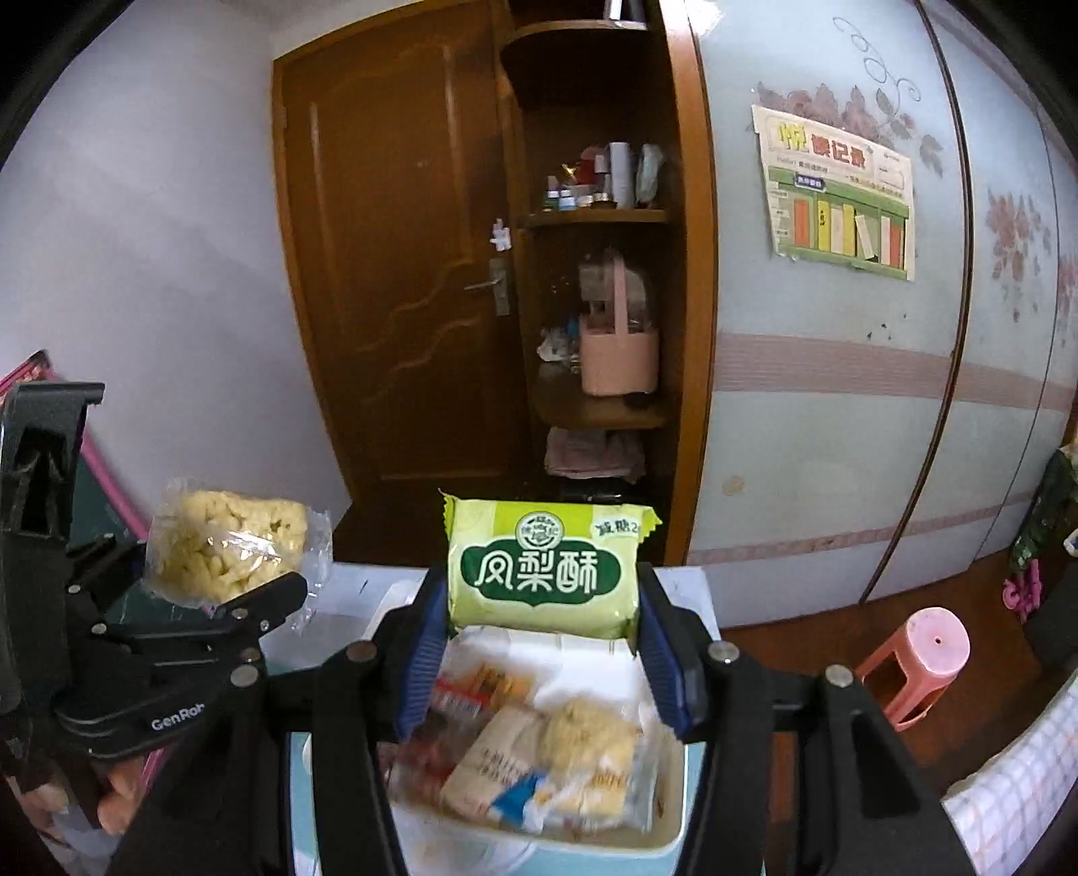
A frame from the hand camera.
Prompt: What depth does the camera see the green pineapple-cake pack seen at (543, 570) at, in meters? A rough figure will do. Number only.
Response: 0.10

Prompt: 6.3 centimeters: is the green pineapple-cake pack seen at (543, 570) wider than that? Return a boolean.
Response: False

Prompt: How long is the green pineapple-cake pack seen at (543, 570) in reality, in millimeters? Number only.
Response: 50

